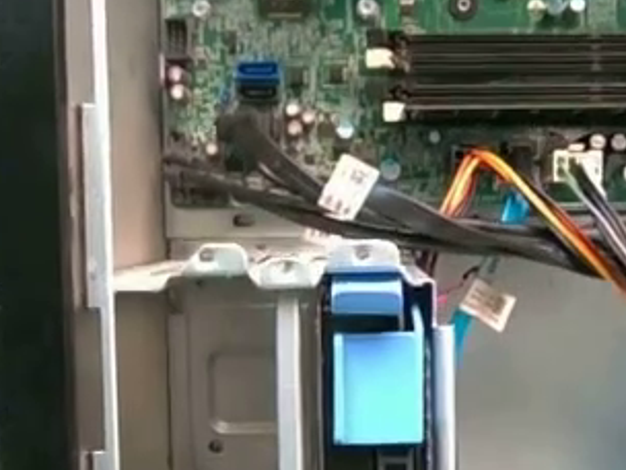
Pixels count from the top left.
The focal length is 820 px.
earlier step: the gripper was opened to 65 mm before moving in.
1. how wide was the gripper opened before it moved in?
65 mm
2. Depth-wise, point (390, 458) or point (557, 182): which comes first? Tell me briefly.
Point (390, 458) is closest.
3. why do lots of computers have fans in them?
they move air through to carry heat away from the parts so they don't overheat.
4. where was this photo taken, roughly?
it's looking inside an open computer case with a metal frame.
5. Can you tell how far point (145, 407) is from the camera? Tell me briefly.
I'd estimate 303 mm.
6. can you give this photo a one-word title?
hardware
7. How far is the disk seen at (379, 372) from me, looking through this camera? Tell me briefly.
About 189 mm from the camera.
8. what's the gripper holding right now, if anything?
nothing that can be seen
